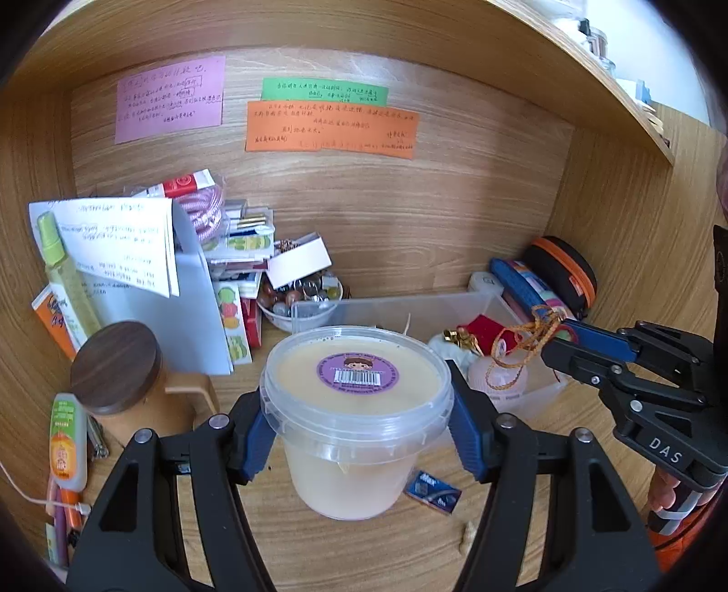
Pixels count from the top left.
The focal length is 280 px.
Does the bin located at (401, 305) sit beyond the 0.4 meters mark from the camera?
No.

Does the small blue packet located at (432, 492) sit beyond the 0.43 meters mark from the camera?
No.

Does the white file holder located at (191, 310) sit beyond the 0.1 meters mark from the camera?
Yes.

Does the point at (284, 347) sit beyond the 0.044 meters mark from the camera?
Yes.

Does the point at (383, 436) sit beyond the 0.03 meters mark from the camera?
Yes.

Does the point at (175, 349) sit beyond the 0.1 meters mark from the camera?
Yes.

